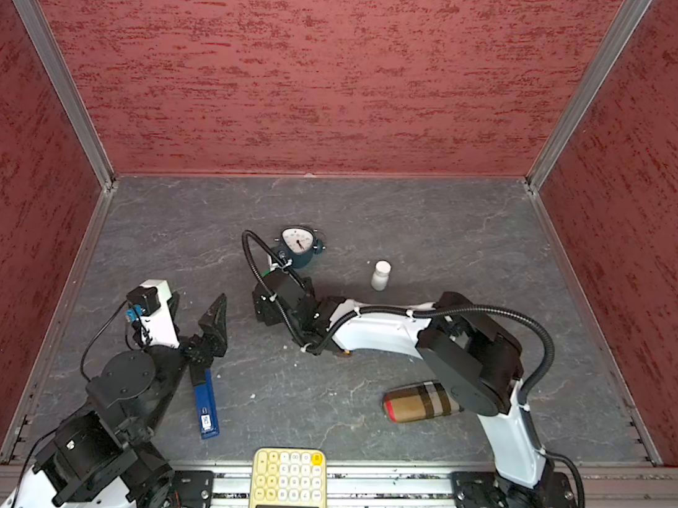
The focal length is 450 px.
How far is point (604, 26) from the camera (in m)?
0.94
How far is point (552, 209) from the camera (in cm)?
121.3
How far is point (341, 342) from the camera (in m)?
0.68
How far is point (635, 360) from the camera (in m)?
0.91
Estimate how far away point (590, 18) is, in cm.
92.6
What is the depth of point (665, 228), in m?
0.83
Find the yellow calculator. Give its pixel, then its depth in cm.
(288, 490), 74.3 cm
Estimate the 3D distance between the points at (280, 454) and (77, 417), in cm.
37.5
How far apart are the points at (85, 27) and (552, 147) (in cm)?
114.7
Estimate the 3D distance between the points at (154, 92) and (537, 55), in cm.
87.3
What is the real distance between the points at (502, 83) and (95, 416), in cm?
103.1
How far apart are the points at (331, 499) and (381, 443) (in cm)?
12.7
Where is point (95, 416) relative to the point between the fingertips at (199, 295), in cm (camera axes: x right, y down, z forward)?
-9.4, 12.3, -14.8
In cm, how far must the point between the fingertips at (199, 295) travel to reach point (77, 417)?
22.7
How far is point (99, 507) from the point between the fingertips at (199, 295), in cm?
31.2
